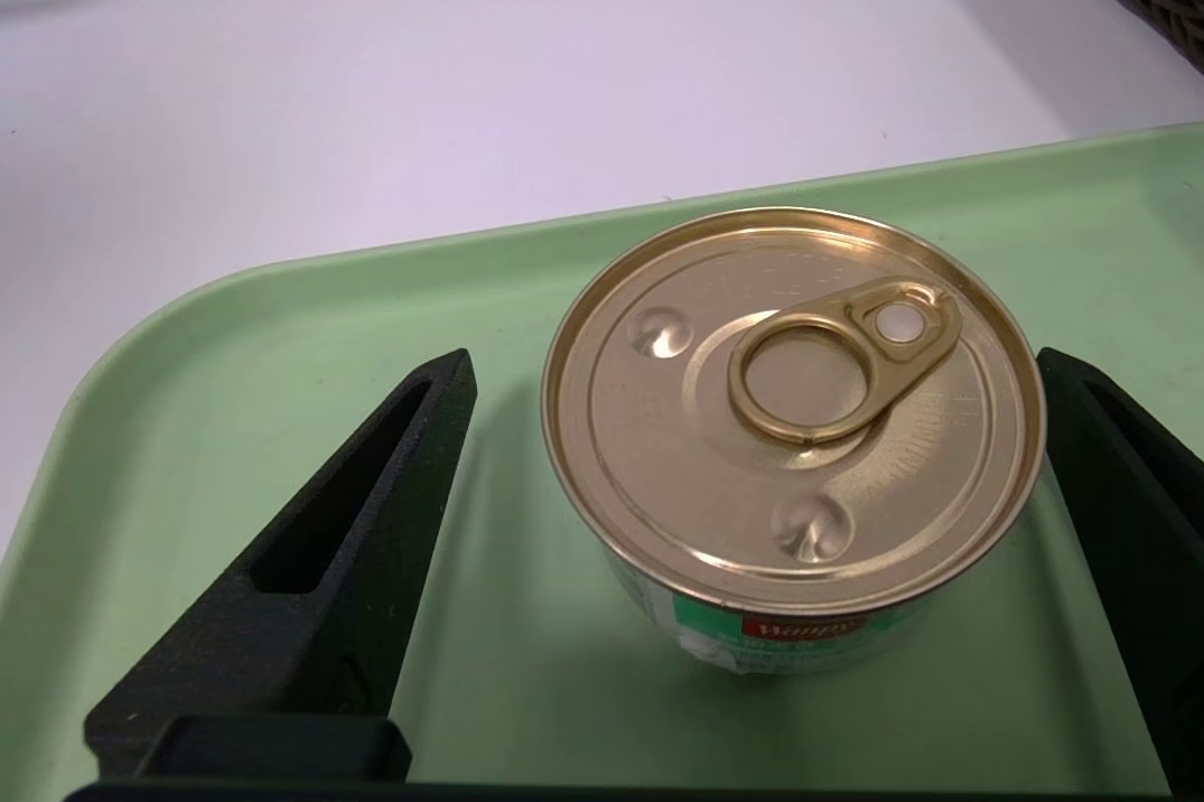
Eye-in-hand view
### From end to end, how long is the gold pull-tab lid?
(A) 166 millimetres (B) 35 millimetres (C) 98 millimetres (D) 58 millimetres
(B)

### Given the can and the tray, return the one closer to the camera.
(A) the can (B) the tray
(A)

